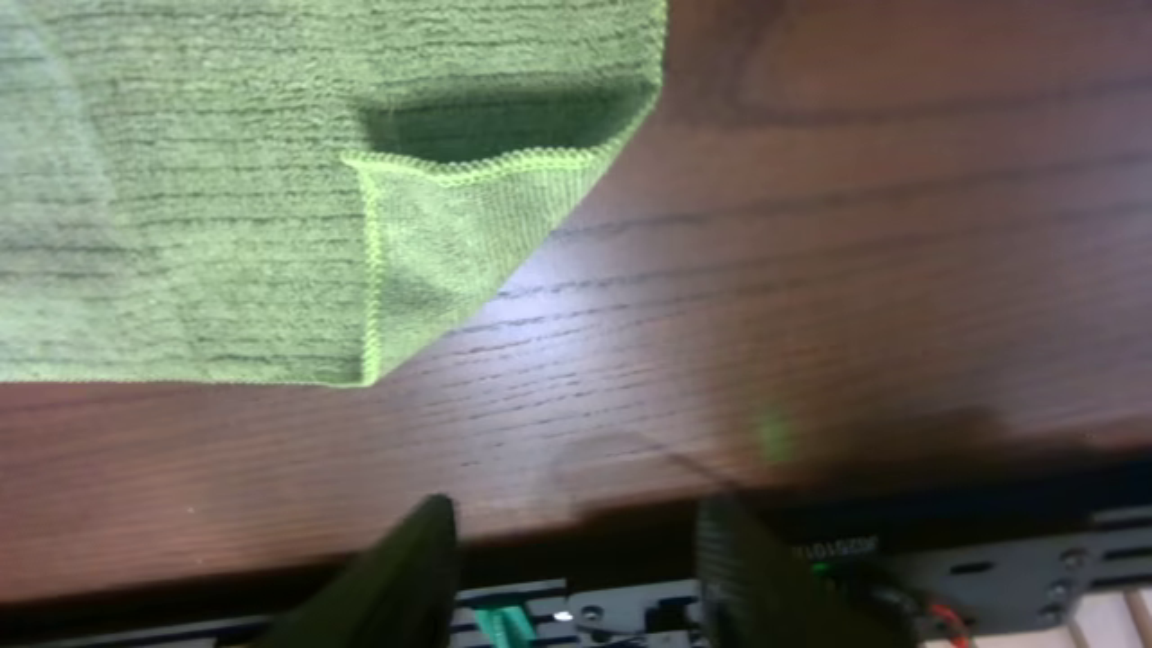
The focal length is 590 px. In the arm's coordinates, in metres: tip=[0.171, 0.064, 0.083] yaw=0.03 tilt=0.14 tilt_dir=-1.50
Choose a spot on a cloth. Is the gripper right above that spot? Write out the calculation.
Cloth: pixel (297, 164)
Where the gripper would land: (570, 261)
Gap right in the picture ~ -0.075 m
Gap up in the picture ~ 0.031 m
Picture right, in the arm's axes = (cos(yaw), sin(yaw)) = (cos(0.03), sin(0.03)) = (1.000, 0.030)
Picture up, in the arm's axes = (-sin(yaw), cos(yaw)) = (-0.030, 1.000)
Move = gap right * picture right + gap up * picture up = -0.075 * (1.000, 0.030) + 0.031 * (-0.030, 1.000) = (-0.076, 0.029) m
Target = tip + move = (0.171, 0.064) + (-0.076, 0.029) = (0.095, 0.093) m
Distance to move = sqrt((-0.076)**2 + 0.029**2) = 0.081 m
Lined up (within 0.02 m)? 0.081 >= 0.02, so no
